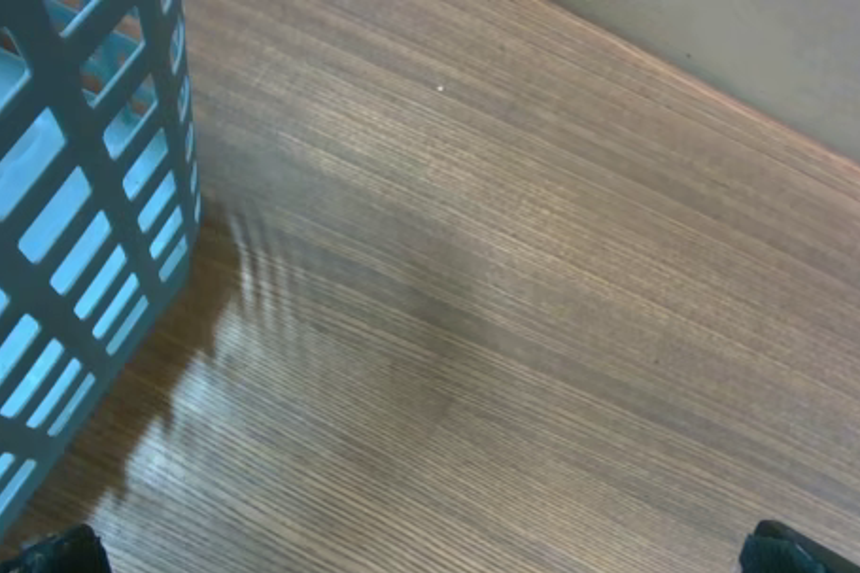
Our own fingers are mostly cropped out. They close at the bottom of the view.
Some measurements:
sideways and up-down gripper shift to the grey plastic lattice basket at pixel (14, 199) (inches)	4 to the left / 2 up
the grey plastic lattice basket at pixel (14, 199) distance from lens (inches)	6
